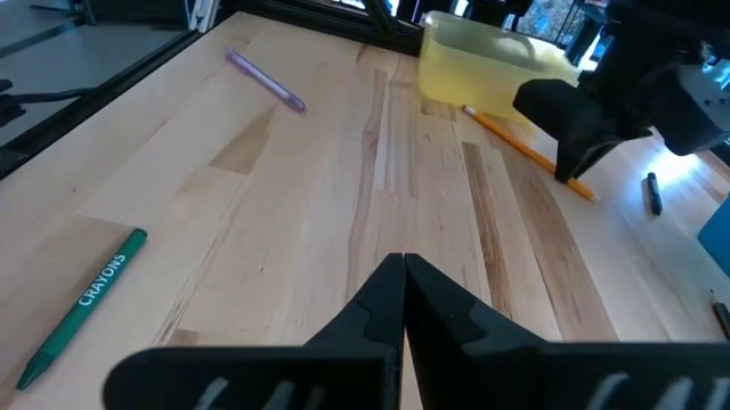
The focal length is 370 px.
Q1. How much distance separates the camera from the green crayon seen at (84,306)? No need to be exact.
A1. 0.17 m

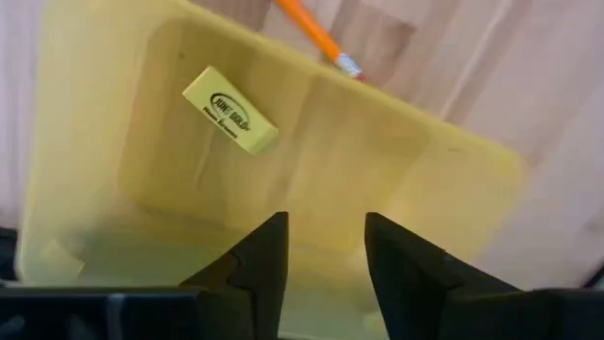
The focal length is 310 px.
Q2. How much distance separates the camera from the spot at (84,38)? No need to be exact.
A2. 0.15 m

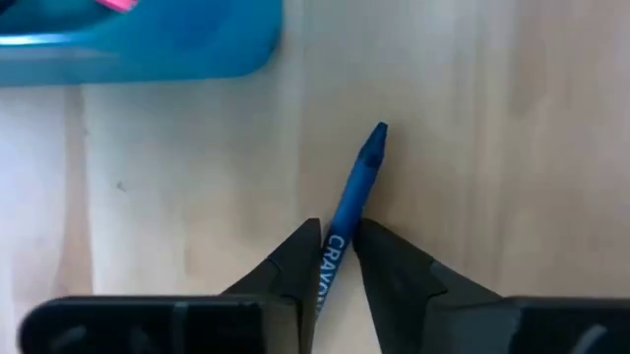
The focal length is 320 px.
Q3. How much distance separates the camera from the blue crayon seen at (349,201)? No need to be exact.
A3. 0.09 m

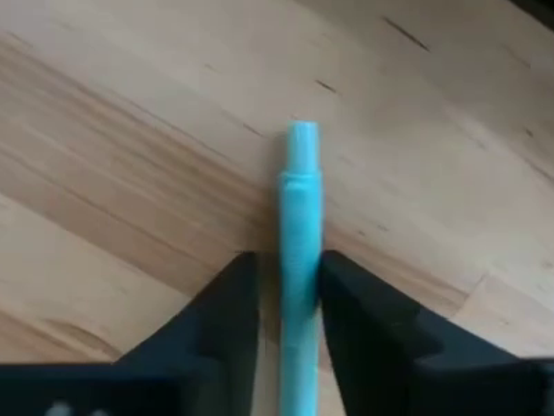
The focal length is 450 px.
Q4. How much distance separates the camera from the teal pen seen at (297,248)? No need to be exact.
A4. 0.10 m

